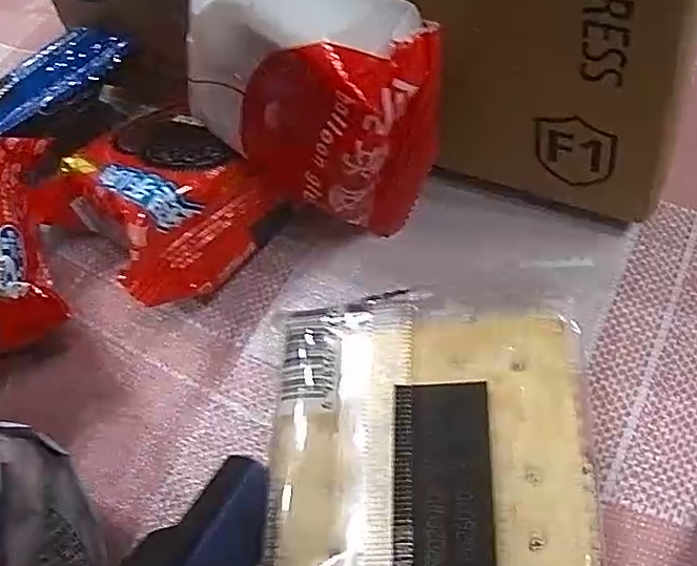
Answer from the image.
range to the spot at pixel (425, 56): 10.7cm.
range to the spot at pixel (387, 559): 9.0cm.
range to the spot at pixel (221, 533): 9.1cm.
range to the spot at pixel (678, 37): 9.1cm.
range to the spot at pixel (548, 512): 8.8cm.
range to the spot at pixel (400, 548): 9.0cm.
